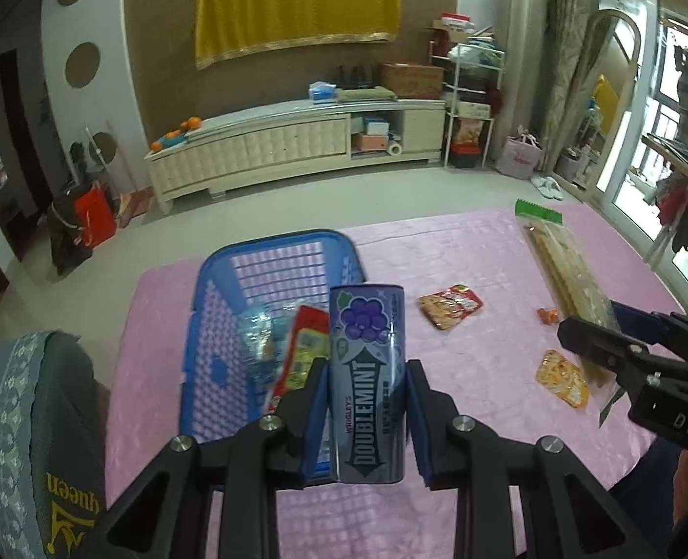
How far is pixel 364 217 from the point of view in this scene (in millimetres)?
1328

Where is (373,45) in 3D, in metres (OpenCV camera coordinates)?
(0.145, -1.390, 1.371)

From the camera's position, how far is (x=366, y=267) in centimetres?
47.0

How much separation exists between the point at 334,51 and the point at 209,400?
5.963 feet

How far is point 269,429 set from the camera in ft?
0.24

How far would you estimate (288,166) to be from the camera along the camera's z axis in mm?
1506

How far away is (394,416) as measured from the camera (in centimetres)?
9.6

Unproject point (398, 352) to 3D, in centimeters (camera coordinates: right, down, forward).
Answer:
(1.9, 2.6, 10.2)

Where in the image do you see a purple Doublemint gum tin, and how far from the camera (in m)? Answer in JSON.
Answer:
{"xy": [367, 385], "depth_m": 0.099}

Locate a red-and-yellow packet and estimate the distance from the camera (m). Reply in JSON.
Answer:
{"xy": [296, 346], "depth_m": 0.308}

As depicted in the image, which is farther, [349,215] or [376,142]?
[376,142]

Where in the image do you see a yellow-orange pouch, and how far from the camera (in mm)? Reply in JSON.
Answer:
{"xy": [562, 384], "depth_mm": 302}

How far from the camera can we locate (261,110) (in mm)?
1397

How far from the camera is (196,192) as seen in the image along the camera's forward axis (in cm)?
158.5

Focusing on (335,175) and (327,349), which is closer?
(327,349)

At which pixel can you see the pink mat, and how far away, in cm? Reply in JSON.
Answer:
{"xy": [482, 263], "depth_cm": 46.9}

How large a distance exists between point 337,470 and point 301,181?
1617 mm

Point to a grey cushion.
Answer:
(33,429)

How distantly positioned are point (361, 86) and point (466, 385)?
1.69 m

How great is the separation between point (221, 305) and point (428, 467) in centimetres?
31.2

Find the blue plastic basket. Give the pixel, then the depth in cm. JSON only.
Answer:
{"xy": [282, 258], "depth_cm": 34.7}

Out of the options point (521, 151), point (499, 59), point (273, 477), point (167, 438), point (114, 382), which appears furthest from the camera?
point (521, 151)

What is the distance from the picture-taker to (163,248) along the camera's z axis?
125.2 centimetres
